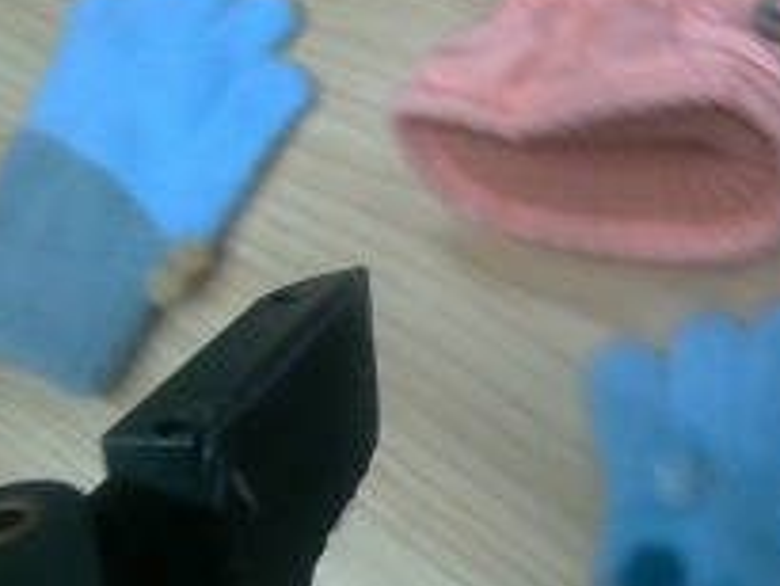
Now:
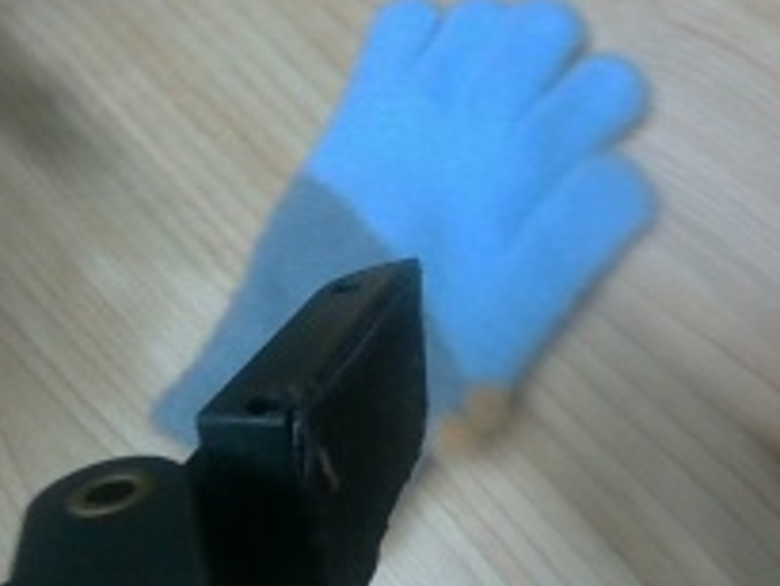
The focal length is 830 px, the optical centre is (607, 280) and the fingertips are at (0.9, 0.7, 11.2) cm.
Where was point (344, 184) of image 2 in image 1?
[55, 128]
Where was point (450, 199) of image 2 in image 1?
[145, 119]
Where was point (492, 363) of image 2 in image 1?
[191, 225]
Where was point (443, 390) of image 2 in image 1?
[153, 253]
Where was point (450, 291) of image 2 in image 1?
[150, 182]
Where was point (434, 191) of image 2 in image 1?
[131, 116]
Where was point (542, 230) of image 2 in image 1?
[220, 123]
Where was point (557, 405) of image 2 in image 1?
[253, 247]
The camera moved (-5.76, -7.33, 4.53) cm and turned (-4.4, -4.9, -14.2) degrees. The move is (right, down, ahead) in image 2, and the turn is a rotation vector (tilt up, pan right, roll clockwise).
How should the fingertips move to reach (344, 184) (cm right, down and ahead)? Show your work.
Match in image 1: (55, 128)
Lens distortion: small
Corrected for the turn = (55, 128) rotated by (4.4, 4.9, 14.2) degrees = (200, -49)
Parallax in y = -49 − 184 = -233 px
Pixels from centre = -49 − 280 = -329 px
Depth = (focal length × move down − pixels from centre × move ahead) / parallax = (830 × (-7.33) − (-329) × 4.53) / (-233) = (-6083.9 − (-1490.37)) / (-233) = -4593.53 / (-233) = 19.7 cm
Right of the camera = (x − centre x) × depth / focal length = (344 − 607) × 19.7 / 830 = -6.2 cm
Down from the camera = (y − centre y) × depth / focal length = (184 − 280) × 19.7 / 830 = -2.3 cm
Offset = (right, down, depth) − fingertips = (-6.2, -2.3, 19.7) − (0.9, 0.7, 11.2) = (-7.1, -3.0, 8.5) cm
Between the fingers? no
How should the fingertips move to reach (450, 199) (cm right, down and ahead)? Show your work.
Match in image 1: (145, 119)
Lens distortion: small
Corrected for the turn = (145, 119) rotated by (4.4, 4.9, 14.2) degrees = (284, -39)
Parallax in y = -39 − 199 = -238 px
Pixels from centre = -39 − 280 = -319 px
Depth = (focal length × move down − pixels from centre × move ahead) / parallax = (830 × (-7.33) − (-319) × 4.53) / (-238) = (-6083.9 − (-1445.07)) / (-238) = -4638.83 / (-238) = 19.5 cm
Right of the camera = (x − centre x) × depth / focal length = (450 − 607) × 19.5 / 830 = -3.7 cm
Down from the camera = (y − centre y) × depth / focal length = (199 − 280) × 19.5 / 830 = -1.9 cm
Offset = (right, down, depth) − fingertips = (-3.7, -1.9, 19.5) − (0.9, 0.7, 11.2) = (-4.6, -2.6, 8.3) cm
Between the fingers? no
